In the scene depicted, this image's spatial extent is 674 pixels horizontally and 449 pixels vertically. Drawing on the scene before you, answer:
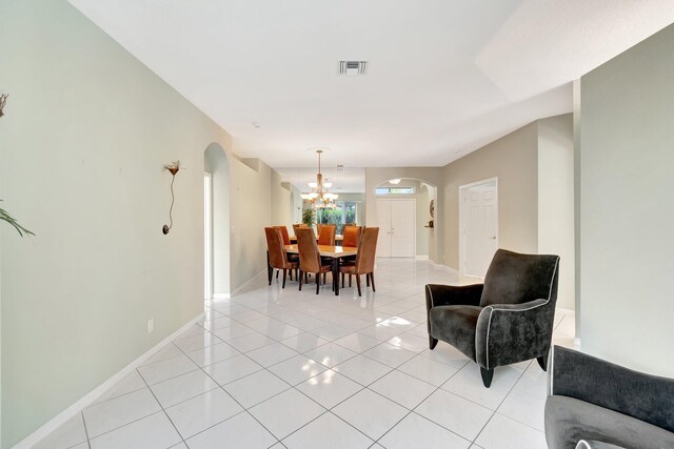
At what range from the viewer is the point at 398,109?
11.5 ft

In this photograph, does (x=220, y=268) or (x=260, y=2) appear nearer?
(x=260, y=2)

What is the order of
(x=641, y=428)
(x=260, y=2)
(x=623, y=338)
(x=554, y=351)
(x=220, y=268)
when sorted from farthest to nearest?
(x=220, y=268) > (x=623, y=338) > (x=260, y=2) > (x=554, y=351) > (x=641, y=428)

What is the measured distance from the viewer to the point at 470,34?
2.06m

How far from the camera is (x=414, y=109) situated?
3.52 meters

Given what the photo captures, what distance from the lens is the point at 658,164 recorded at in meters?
1.88

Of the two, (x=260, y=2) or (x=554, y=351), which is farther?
(x=260, y=2)

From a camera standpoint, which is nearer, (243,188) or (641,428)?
(641,428)

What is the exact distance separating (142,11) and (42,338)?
207 cm

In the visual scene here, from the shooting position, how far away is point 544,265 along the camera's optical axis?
89.4 inches

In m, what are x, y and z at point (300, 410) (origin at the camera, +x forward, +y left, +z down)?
(1.79, 0.23, 1.18)

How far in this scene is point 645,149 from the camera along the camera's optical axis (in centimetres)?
196

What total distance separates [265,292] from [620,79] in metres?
4.79

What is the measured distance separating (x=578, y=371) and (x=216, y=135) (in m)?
4.33

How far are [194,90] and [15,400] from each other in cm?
276

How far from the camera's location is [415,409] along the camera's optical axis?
1.80 metres

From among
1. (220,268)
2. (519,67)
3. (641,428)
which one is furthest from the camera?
(220,268)

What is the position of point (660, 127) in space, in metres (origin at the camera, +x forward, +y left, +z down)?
(1.87, -2.15, -0.64)

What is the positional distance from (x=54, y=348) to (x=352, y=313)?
279 centimetres

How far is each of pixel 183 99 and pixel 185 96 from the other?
43 millimetres

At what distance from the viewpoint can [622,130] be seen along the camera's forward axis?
2096mm

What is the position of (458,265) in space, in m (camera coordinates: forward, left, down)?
(6.54, -2.82, 0.95)

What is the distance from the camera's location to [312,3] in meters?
1.76
